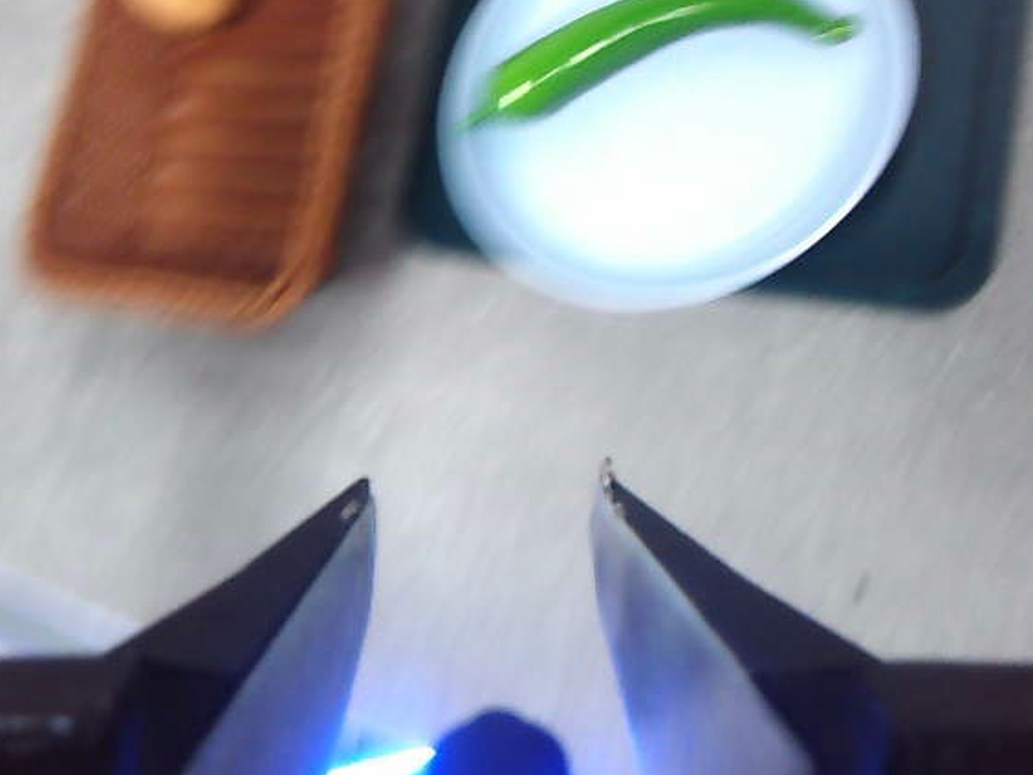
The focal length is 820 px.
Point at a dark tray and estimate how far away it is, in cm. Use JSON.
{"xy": [916, 246], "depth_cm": 33.8}
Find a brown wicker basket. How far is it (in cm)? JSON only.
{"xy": [196, 178], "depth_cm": 47.9}
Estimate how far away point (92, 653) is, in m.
0.46
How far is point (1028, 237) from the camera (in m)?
0.33
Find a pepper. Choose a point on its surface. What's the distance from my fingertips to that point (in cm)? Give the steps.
Where the fingertips would meet: pixel (491, 538), depth: about 12.3 cm
Pepper: pixel (566, 63), depth: about 38.0 cm
Forward = object depth - fingertip depth = 38.0 - 12.3 = 25.7 cm
Right of the fingertips: about 3.6 cm
Down from the fingertips: about -15.7 cm
Total distance = sqrt(forward^2 + right^2 + down^2) = sqrt(25.7^2 + 3.6^2 + (-15.7)^2) = 30.3 cm
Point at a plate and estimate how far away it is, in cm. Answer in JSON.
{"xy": [696, 169], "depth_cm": 37.6}
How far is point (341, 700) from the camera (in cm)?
11.1
